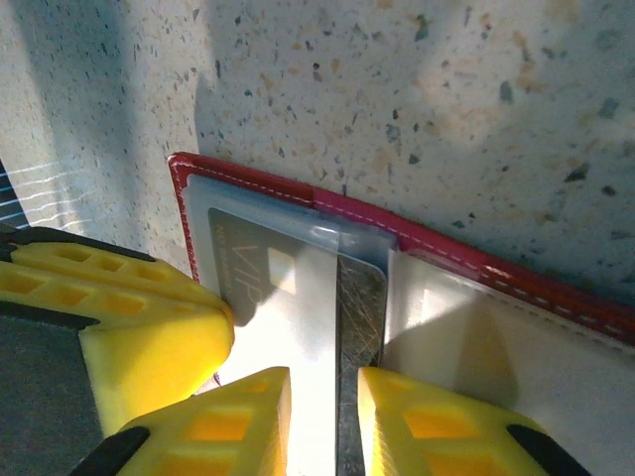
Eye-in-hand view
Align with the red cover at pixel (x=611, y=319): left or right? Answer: Easy: right.
